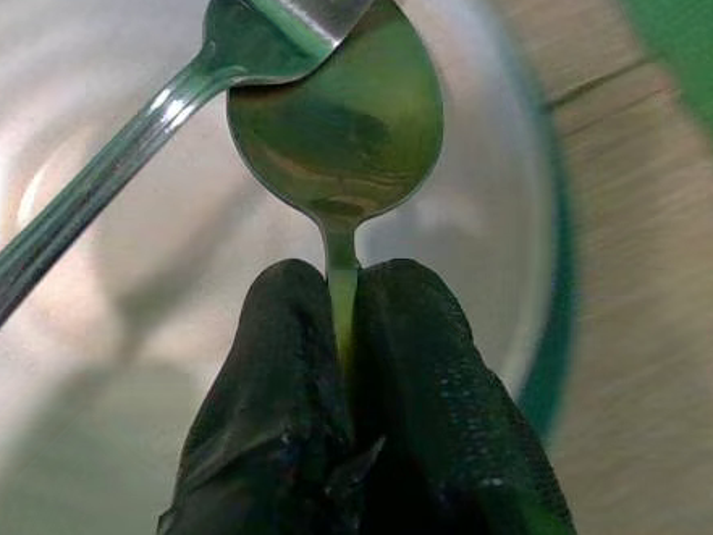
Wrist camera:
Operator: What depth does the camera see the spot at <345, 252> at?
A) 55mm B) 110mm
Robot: B
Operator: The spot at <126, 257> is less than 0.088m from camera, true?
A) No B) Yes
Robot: A
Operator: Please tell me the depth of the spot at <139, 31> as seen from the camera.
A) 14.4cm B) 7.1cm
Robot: A
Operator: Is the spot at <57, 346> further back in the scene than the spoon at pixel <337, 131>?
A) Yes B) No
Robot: A
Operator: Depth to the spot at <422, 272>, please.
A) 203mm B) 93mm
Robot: B
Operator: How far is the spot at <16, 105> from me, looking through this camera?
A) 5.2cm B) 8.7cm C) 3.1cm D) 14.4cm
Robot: D
